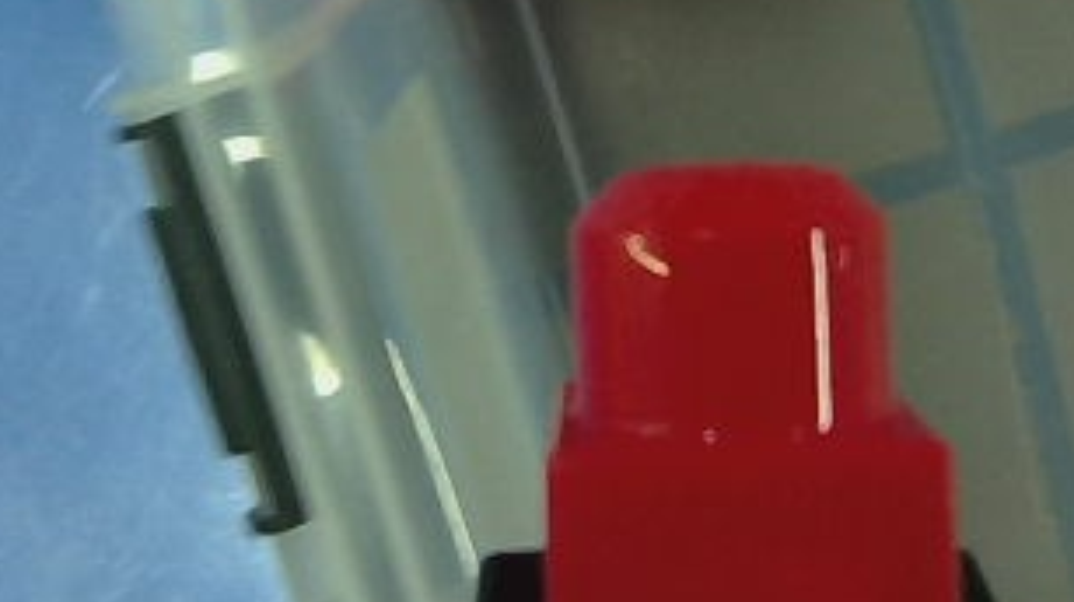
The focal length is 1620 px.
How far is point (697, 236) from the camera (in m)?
0.13
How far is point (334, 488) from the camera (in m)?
0.20
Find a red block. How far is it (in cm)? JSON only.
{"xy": [750, 558], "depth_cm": 12.4}
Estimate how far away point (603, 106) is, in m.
0.36
